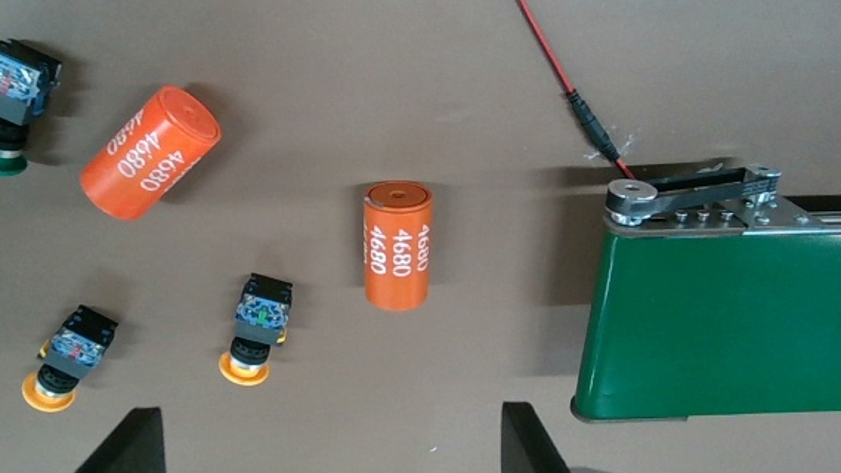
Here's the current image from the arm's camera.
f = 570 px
**Question:** How far ahead of the fingertips, in the direction they point, is the orange cylinder @ (x=172, y=130)? Give it in mm. Digits only.
**Answer:** 180

**Question:** Looking at the image, does the orange cylinder @ (x=172, y=130) sit to the right of the end effector? (yes/no)
**Answer:** no

